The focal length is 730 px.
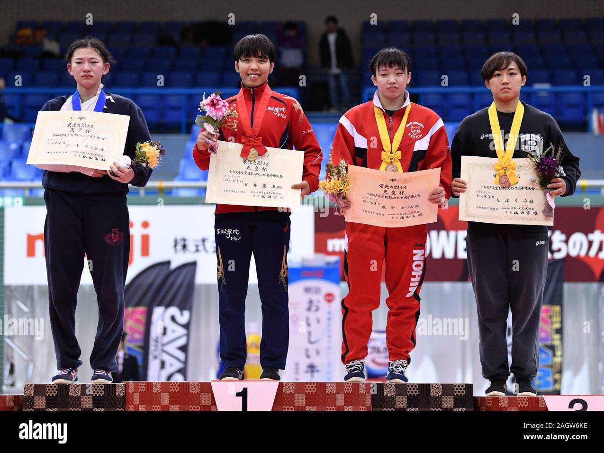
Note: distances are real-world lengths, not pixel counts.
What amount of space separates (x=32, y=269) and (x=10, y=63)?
6858 mm

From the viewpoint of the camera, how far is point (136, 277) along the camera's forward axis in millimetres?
6772

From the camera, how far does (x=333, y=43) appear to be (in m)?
11.9

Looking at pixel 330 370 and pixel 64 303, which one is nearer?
pixel 64 303

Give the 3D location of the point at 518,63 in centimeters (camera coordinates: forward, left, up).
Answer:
(393, -117, 88)

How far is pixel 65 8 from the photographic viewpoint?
14.4 metres

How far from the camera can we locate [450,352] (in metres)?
6.69

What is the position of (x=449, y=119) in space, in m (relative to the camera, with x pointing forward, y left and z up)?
(10.86, -2.21, 1.60)

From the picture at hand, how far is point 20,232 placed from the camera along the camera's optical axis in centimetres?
668

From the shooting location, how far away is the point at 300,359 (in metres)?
6.28

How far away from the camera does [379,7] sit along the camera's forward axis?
47.1ft

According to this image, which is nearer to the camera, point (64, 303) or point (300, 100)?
point (64, 303)

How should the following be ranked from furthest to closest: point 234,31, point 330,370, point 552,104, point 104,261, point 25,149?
1. point 234,31
2. point 552,104
3. point 25,149
4. point 330,370
5. point 104,261

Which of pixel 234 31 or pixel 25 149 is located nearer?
pixel 25 149

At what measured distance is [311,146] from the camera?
3.97 m

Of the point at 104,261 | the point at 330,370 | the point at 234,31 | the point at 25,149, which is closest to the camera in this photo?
the point at 104,261

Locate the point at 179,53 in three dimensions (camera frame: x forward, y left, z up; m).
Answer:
(12.61, 2.13, 3.00)

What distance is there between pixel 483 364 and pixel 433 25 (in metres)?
10.8

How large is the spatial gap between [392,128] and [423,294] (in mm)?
3165

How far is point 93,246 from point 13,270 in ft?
10.8

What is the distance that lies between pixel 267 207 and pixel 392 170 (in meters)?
0.69

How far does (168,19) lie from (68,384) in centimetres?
1219

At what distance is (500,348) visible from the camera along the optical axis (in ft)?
12.6
